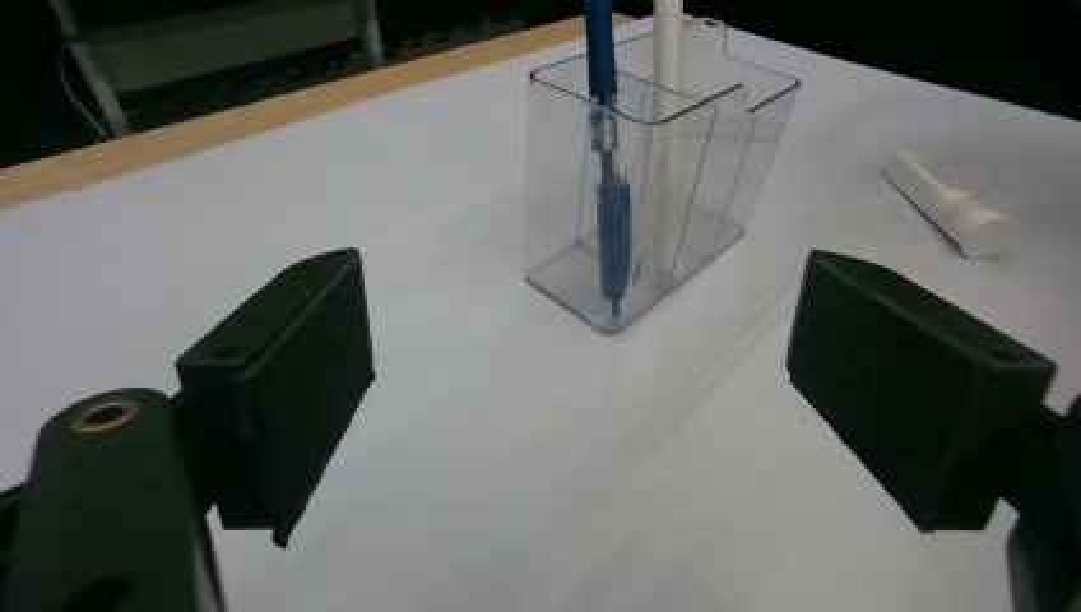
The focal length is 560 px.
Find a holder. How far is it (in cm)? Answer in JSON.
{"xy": [664, 192], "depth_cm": 21.4}
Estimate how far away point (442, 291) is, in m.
0.274
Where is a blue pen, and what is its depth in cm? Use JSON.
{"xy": [608, 192], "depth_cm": 21.1}
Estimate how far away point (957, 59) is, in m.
0.599
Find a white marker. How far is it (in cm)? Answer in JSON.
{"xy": [954, 202], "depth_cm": 31.1}
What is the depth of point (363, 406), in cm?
22.1
